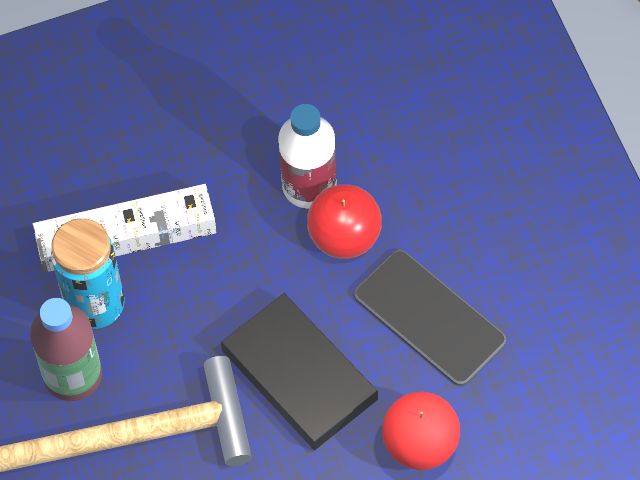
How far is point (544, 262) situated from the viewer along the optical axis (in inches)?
101.05

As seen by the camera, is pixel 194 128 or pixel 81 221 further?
pixel 194 128

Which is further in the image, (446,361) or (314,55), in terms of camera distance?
(314,55)

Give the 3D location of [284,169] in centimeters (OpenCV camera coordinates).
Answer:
(-3.7, -7.3, 255.1)

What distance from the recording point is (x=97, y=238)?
2434 millimetres

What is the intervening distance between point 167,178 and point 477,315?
0.363 meters

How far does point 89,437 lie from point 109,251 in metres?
0.188

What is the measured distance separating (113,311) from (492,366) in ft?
1.277

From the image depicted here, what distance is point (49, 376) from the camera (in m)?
2.464

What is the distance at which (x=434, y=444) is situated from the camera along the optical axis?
241.2 cm

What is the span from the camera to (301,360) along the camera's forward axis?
249.7 cm

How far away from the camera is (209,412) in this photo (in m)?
2.472

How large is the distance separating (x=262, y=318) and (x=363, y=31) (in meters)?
0.371

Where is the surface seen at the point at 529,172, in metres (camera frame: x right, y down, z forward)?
(0.221, -0.071, 2.615)

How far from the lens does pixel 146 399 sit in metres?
2.507

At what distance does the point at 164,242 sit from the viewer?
2.579 m

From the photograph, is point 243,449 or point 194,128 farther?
point 194,128
